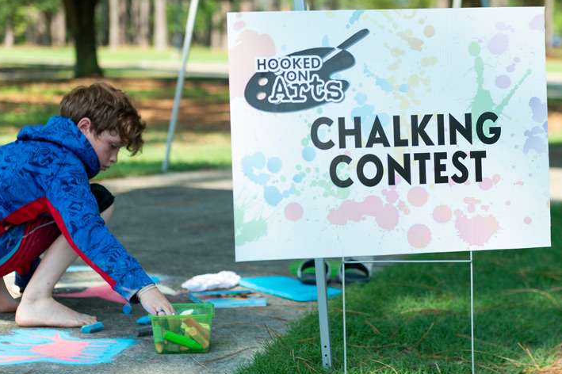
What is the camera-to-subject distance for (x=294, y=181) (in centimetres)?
269

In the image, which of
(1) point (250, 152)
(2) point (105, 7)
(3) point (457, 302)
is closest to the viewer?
(1) point (250, 152)

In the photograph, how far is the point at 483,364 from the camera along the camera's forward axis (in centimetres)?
322

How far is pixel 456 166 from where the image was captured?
2737 mm

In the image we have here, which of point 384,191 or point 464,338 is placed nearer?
point 384,191

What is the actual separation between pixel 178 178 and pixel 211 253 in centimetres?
327

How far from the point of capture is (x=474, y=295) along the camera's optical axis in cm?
423

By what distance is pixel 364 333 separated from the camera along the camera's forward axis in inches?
139

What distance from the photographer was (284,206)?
2.68 meters

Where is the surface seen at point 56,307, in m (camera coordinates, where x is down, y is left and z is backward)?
(0.53, 0.98, -3.46)

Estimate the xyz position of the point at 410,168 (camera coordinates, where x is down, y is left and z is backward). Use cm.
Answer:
(-6, -44, -272)

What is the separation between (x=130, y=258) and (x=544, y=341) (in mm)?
1848

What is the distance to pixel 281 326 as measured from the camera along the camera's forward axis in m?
3.67

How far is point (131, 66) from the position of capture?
1218 inches

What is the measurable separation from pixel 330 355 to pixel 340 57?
1.13 meters

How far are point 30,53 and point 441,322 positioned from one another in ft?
158

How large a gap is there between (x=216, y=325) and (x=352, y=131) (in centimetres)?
137

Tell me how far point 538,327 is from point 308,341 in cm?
113

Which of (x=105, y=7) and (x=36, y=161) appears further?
(x=105, y=7)

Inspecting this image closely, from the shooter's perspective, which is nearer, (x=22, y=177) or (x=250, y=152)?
(x=250, y=152)

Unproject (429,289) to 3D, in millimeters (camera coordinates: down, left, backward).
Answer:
(562, -811, -4379)

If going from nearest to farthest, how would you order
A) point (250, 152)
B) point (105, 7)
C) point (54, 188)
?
point (250, 152)
point (54, 188)
point (105, 7)

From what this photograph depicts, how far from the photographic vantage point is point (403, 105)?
275 centimetres
